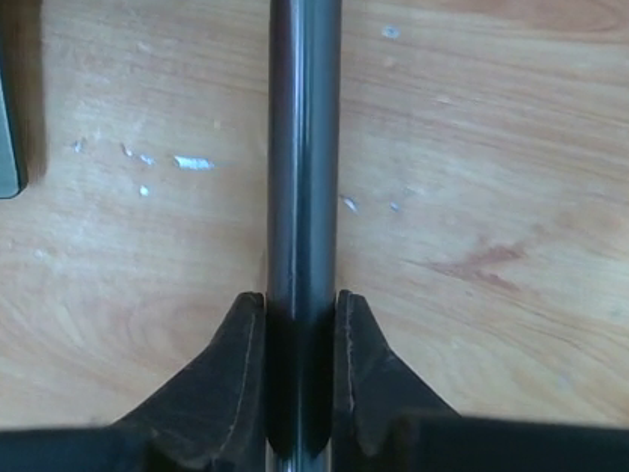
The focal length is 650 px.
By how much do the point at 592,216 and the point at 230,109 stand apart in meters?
0.090

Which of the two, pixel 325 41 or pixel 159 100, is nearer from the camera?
pixel 325 41

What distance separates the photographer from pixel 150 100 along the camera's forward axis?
14.6 cm

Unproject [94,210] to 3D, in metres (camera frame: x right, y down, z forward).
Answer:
(-0.052, -0.006, 0.152)

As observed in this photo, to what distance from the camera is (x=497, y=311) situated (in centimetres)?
16.3

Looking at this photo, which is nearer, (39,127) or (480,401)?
(39,127)

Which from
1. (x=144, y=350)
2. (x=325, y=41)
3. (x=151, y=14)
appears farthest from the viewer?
(x=144, y=350)

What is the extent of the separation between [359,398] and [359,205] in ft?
0.245

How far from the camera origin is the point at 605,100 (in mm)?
151

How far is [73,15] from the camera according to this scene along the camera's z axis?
14.1cm

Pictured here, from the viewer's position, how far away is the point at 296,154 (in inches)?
4.74

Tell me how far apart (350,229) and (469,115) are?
38 millimetres

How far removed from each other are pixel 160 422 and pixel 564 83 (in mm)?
120

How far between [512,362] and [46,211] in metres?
0.121

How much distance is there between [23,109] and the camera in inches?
5.72

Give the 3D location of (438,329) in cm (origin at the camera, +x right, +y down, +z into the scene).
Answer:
(3.1, 2.3, 16.4)

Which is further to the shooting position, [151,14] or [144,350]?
[144,350]

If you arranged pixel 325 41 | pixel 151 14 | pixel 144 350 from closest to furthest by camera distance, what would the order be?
pixel 325 41 < pixel 151 14 < pixel 144 350

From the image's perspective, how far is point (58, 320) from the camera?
0.159 metres

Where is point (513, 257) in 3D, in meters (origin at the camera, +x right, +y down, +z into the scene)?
(0.049, 0.005, 0.160)

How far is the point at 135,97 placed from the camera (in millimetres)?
146

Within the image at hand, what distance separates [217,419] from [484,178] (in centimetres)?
9.9

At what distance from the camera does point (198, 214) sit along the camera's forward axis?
154 mm
